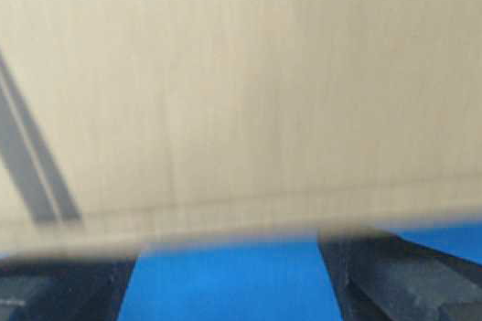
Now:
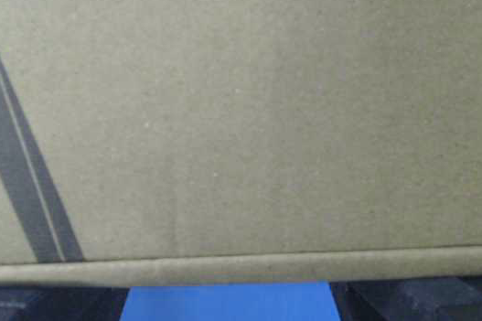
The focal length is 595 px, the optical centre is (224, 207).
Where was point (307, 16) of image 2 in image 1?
out of view
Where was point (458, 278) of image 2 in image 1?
moved
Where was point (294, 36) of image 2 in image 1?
out of view
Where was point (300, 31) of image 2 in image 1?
out of view
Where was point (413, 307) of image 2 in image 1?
on the gripper
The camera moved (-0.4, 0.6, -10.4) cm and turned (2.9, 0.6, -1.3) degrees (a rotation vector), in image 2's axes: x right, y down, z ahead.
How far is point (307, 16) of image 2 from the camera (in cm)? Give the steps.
Match in image 1: out of view, so can't triangulate
Depth by eye ≈ 8.2 cm
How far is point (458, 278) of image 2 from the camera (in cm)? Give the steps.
Match in image 1: it moved, so can't triangulate
Depth by eye ≈ 10.3 cm
